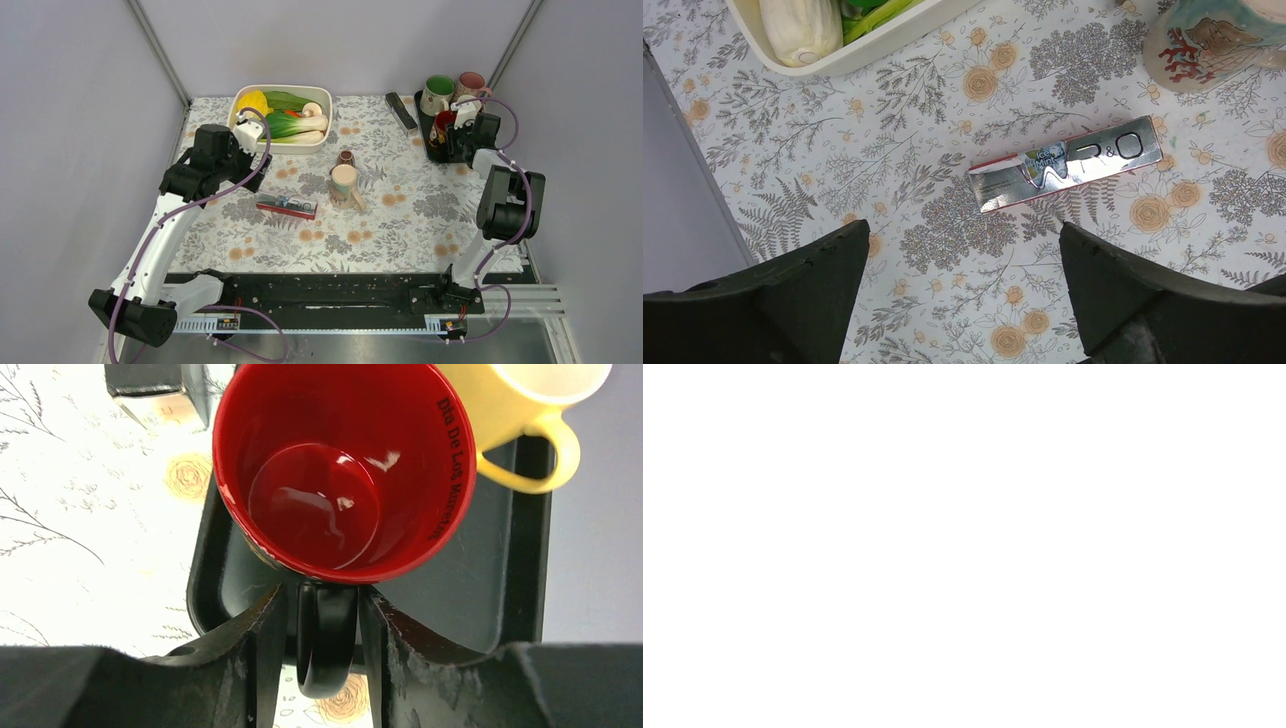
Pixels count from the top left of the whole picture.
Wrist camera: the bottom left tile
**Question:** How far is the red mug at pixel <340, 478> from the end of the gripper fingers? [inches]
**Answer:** 2.3 inches.

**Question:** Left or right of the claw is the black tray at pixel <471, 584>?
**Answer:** Right.

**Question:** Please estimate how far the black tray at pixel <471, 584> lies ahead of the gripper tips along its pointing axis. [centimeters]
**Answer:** 6.0 centimeters.

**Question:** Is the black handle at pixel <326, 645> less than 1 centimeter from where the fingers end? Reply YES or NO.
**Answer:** NO.

